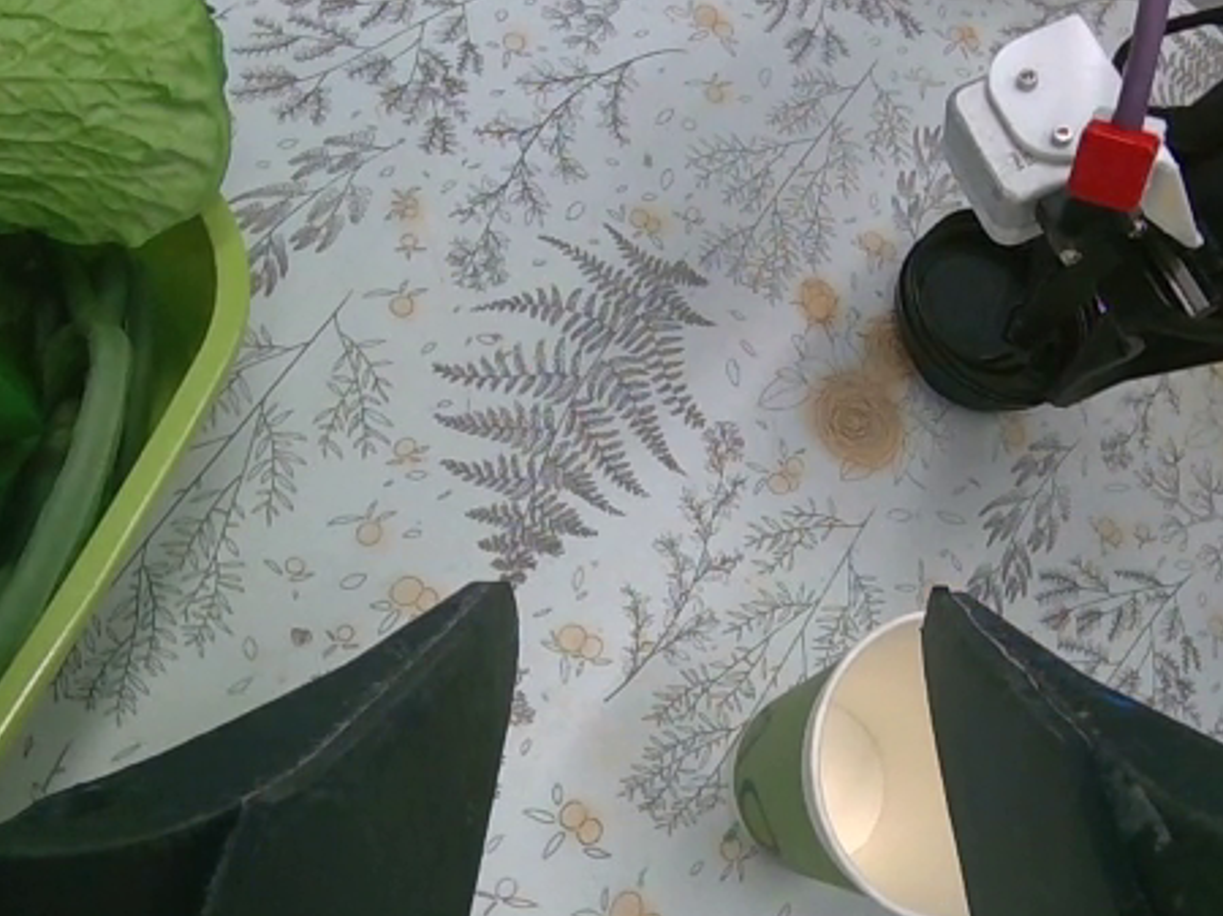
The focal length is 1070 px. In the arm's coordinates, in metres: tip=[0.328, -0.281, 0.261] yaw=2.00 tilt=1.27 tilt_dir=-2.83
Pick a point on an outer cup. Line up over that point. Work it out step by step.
Outer cup: pixel (854, 800)
Going straight down, the gripper lands at: (480, 779)
Error right in the image ≈ 0.137 m
Error up in the image ≈ -0.002 m
Image right, in the arm's axes = (cos(yaw), sin(yaw)) = (cos(2.00), sin(2.00)) = (-0.416, 0.909)
Image up, in the arm's axes = (-sin(yaw), cos(yaw)) = (-0.909, -0.416)
Move = error right * image right + error up * image up = 0.137 * (-0.416, 0.909) + (-0.002) * (-0.909, -0.416) = (-0.055, 0.125) m
Target = tip + move = (0.328, -0.281) + (-0.055, 0.125) = (0.273, -0.156) m
Length of the move = sqrt((-0.055)^2 + 0.125^2) = 0.137 m
Lined up before the move (within 0.02 m)? 0.137 >= 0.02, so no
